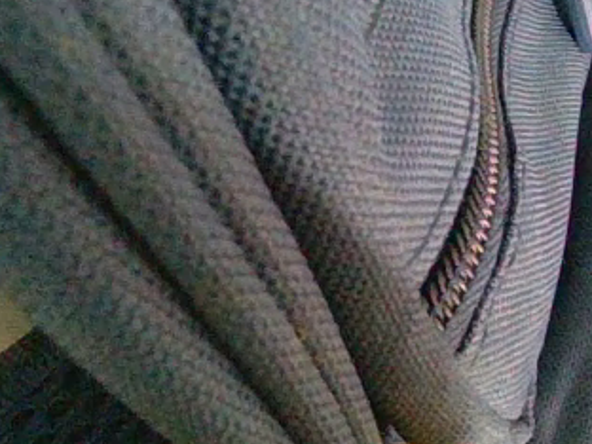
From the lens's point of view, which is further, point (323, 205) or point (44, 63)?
point (323, 205)

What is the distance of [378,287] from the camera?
0.261 feet

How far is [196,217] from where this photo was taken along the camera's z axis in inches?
2.45

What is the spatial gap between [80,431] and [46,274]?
1.14 inches

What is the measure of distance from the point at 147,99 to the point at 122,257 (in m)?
0.013

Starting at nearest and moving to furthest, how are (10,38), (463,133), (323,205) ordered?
(10,38) → (323,205) → (463,133)

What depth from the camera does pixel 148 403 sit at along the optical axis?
0.210 ft

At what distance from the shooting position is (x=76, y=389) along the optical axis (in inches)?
3.13

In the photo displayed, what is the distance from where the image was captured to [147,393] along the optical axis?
63mm

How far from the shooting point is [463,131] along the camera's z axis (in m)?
0.124

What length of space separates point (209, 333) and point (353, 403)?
1.8 centimetres

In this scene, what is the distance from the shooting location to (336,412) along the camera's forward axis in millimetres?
72

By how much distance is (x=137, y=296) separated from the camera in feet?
0.201

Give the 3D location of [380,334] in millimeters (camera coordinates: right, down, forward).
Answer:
(9, 12, 81)

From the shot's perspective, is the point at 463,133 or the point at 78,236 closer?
the point at 78,236

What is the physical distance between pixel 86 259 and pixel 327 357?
26 mm

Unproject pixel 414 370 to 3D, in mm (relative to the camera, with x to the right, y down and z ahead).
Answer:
(14, 17, 85)
